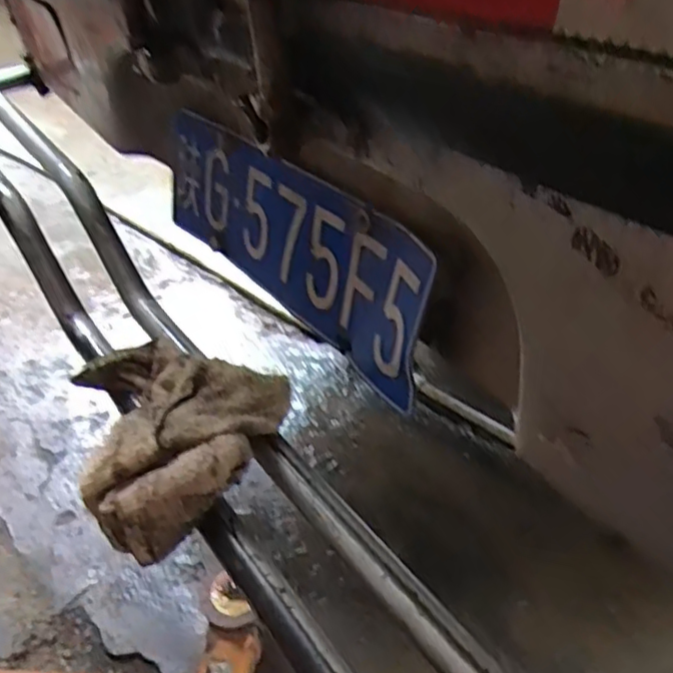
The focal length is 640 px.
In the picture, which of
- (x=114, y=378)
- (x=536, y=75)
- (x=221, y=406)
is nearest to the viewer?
(x=536, y=75)

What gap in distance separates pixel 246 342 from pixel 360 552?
92.8 centimetres

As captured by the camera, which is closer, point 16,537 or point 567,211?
point 567,211

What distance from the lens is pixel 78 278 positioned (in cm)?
166.8

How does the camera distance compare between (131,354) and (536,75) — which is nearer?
(536,75)

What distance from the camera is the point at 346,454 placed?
43.77 inches

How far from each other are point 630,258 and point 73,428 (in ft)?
3.752

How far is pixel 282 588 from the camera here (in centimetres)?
46.4

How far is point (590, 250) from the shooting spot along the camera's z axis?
0.287m

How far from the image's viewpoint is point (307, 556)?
96.3 cm

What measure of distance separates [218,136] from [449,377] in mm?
798

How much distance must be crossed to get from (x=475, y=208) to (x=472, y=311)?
0.174 meters

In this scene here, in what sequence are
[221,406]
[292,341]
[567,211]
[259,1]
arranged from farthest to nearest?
[292,341], [221,406], [259,1], [567,211]

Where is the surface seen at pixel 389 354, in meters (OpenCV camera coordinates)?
(0.039, 0.013, 0.484)

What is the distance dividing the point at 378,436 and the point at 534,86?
0.893 metres

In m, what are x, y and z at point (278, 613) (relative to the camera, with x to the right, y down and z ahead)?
(-0.040, 0.193, 0.449)

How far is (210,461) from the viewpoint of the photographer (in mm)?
501

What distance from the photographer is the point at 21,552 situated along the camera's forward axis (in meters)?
1.009

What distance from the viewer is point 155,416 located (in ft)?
1.758

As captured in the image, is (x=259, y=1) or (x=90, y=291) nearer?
(x=259, y=1)

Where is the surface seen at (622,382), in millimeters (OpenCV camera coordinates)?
(160, 26, 361)

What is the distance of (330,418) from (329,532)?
671mm

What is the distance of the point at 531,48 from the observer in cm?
26.0
